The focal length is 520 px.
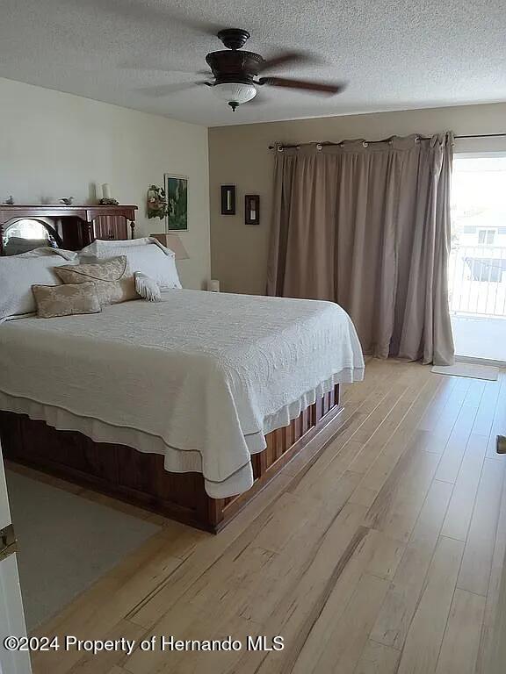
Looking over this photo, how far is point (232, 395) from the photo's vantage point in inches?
90.6

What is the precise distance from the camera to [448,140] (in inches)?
185

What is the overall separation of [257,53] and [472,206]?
149 inches

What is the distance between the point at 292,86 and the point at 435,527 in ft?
8.43

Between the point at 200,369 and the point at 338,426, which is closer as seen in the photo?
the point at 200,369

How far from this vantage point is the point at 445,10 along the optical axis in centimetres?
239

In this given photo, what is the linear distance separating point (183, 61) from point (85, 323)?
5.71 feet

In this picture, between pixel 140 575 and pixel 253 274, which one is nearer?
pixel 140 575

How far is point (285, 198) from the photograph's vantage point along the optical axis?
5.56 metres

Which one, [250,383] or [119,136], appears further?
[119,136]

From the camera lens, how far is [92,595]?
80.4 inches

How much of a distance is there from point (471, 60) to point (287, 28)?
4.23 feet

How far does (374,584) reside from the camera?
2.09 metres

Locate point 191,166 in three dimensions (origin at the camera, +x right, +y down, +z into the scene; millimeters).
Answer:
(-689, -1900, 5750)

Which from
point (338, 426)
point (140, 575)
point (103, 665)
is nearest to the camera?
point (103, 665)

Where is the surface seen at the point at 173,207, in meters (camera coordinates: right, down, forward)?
(-0.85, -1.38, 5.53)

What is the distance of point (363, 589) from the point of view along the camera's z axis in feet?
6.76

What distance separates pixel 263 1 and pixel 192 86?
1699mm

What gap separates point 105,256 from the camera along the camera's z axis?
3883 mm

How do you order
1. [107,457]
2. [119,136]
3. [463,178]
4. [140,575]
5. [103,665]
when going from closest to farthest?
[103,665] → [140,575] → [107,457] → [119,136] → [463,178]

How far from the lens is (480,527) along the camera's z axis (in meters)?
2.47

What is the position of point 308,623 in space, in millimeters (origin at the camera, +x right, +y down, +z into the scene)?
(205, 1052, 1897)

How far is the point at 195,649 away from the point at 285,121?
16.4 ft
